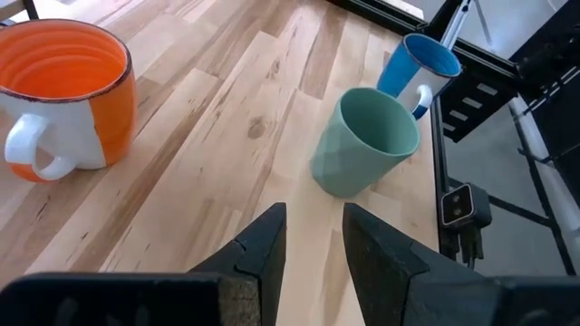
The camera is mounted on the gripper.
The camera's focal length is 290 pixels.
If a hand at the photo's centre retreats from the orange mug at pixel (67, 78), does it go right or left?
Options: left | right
right
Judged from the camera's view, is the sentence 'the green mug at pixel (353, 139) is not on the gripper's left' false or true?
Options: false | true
true
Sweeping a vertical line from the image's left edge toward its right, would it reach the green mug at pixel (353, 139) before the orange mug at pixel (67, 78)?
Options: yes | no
no
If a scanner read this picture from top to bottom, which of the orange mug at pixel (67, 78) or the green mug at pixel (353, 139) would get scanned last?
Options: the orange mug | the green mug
the green mug
